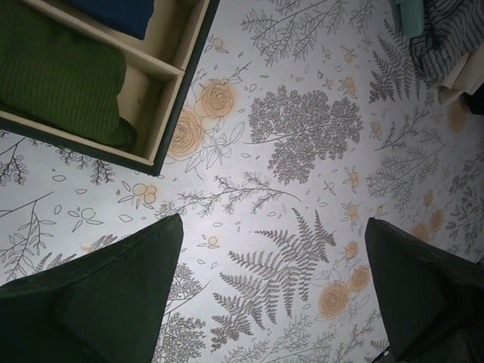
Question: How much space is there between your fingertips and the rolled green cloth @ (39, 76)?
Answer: Approx. 133 mm

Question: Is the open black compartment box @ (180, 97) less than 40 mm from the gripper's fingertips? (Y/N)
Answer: N

